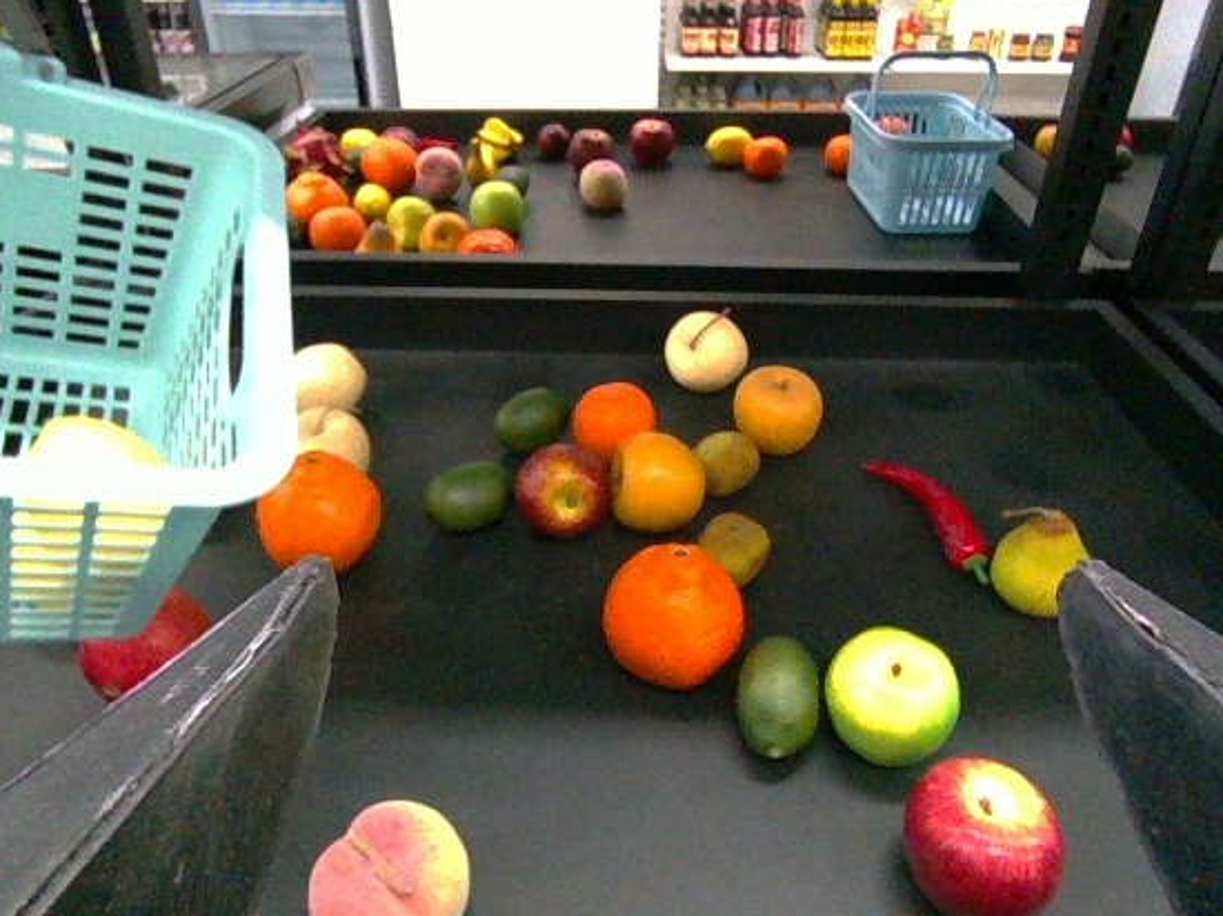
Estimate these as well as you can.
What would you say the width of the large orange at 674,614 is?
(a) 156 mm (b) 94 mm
(b) 94 mm
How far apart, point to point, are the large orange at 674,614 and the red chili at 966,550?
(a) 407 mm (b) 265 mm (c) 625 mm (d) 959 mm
(b) 265 mm
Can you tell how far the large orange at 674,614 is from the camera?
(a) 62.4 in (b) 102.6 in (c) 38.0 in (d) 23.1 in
(d) 23.1 in
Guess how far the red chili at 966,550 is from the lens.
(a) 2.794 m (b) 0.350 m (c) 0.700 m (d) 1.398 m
(c) 0.700 m
